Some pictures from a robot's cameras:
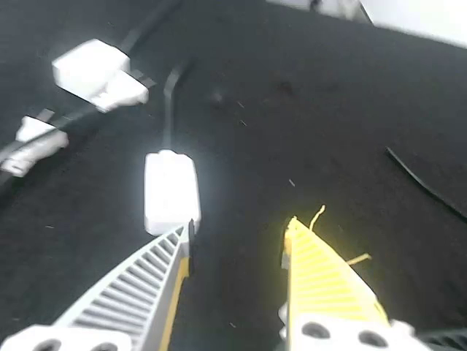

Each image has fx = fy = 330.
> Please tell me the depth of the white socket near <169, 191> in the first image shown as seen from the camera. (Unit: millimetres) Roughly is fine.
190
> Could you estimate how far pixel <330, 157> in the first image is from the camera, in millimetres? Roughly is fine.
272
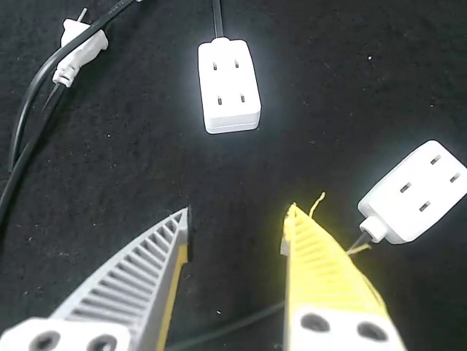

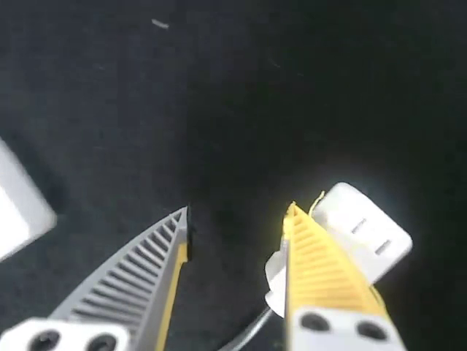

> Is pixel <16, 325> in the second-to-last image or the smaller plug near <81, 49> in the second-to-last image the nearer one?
pixel <16, 325> in the second-to-last image
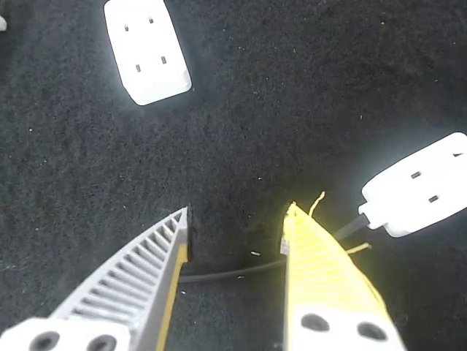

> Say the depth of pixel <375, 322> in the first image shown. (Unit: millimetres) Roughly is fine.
75
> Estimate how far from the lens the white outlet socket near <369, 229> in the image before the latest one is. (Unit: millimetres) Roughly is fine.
126
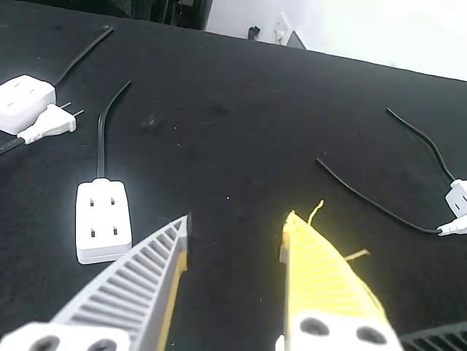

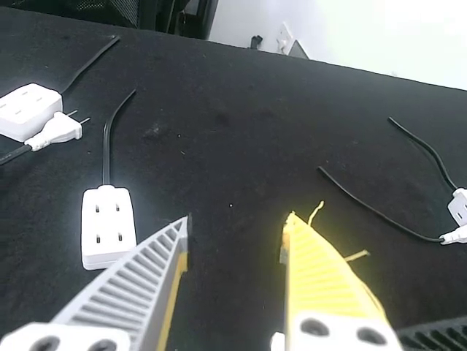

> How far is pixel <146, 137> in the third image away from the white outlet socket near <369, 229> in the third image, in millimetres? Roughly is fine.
94
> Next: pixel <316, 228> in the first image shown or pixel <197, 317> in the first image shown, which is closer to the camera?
pixel <197, 317> in the first image shown
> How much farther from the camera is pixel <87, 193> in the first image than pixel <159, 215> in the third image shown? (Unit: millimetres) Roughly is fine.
63
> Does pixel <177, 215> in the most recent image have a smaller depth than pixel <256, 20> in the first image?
Yes.
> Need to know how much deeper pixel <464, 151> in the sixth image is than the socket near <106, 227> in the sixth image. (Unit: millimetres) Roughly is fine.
219
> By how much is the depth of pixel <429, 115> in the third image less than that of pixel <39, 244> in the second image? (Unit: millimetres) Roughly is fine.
27
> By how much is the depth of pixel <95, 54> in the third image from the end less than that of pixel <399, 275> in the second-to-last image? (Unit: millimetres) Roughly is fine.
84
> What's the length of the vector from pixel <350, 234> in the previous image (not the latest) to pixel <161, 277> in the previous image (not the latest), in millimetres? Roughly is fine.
224
